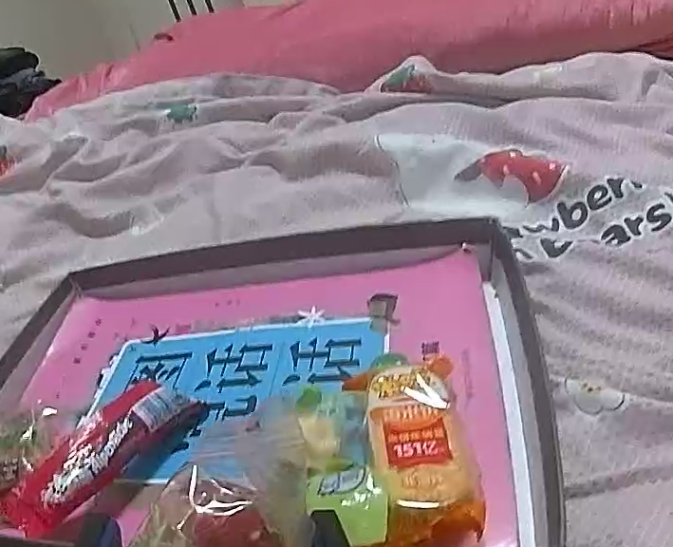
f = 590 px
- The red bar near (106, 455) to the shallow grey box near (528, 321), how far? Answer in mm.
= 204
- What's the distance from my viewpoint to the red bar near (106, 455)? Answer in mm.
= 234
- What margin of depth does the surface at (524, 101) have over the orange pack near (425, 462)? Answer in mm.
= 290
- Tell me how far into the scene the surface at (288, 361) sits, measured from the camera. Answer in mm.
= 310
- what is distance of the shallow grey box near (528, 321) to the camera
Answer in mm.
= 267
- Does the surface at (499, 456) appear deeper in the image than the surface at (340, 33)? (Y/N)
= N
